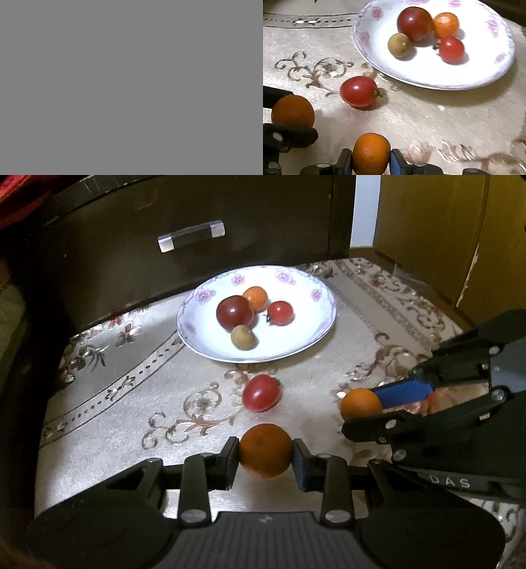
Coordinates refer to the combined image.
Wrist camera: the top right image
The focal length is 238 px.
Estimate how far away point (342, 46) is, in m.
0.279
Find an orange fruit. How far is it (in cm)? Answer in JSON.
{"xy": [292, 111], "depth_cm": 16.6}
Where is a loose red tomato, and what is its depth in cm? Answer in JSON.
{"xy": [359, 91], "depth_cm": 20.6}
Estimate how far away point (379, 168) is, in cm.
12.9
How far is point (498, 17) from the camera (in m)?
0.247
